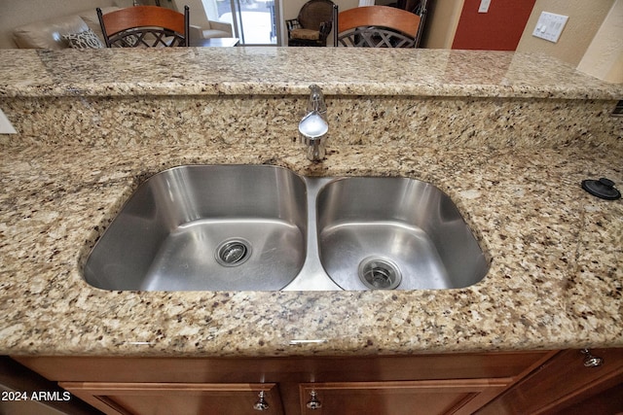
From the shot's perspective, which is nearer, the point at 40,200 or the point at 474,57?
the point at 40,200

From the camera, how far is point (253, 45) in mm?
5879

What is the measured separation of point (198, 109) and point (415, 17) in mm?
1172

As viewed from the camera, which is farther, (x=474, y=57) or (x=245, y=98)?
(x=474, y=57)

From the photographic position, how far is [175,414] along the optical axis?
0.63 meters

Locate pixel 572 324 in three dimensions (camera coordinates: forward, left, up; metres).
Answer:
(0.40, -0.37, -0.17)

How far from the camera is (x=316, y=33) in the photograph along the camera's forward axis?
197 inches

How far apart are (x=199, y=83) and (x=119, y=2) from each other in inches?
210

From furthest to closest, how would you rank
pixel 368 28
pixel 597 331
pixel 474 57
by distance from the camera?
pixel 368 28, pixel 474 57, pixel 597 331

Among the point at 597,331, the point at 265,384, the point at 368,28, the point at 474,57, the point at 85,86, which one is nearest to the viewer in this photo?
the point at 597,331

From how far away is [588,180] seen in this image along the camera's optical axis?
67 centimetres

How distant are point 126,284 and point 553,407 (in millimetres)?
954

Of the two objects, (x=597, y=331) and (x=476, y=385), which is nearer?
(x=597, y=331)

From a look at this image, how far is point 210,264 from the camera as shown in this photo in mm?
748

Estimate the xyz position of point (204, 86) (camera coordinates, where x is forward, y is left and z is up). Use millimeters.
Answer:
(684, 263, 300)

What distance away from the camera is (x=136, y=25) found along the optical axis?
4.18 feet

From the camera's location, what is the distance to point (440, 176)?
2.26ft

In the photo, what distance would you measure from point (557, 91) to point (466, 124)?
21 cm

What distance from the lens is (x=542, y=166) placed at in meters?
0.72

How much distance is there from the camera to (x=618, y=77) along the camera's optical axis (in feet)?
2.35

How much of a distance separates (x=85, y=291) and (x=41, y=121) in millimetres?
581

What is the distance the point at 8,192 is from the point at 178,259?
0.38m

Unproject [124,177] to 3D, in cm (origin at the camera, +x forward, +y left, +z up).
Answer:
(67, 45, 7)
